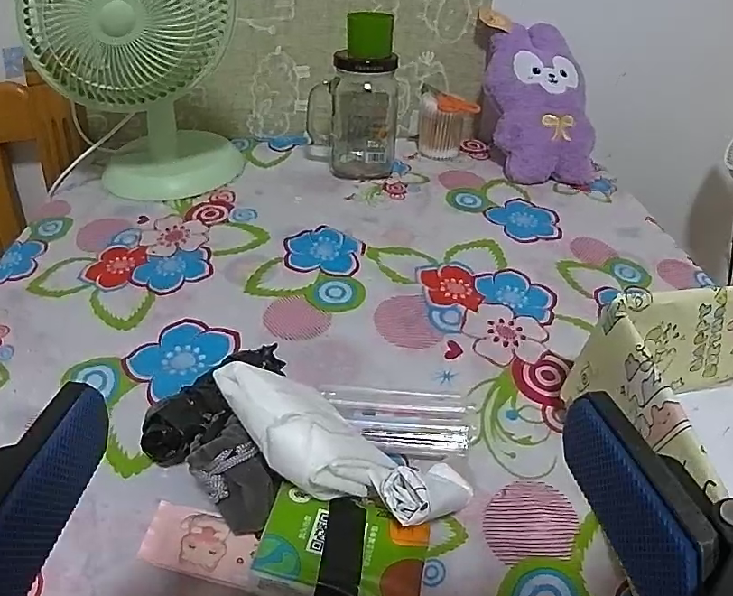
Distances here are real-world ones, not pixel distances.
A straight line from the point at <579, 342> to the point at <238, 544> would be 287 millimetres long.
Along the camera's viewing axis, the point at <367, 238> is 520 millimetres out.
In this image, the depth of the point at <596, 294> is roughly 463 millimetres.
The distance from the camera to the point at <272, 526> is 227 millimetres.
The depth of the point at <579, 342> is 411 millimetres.
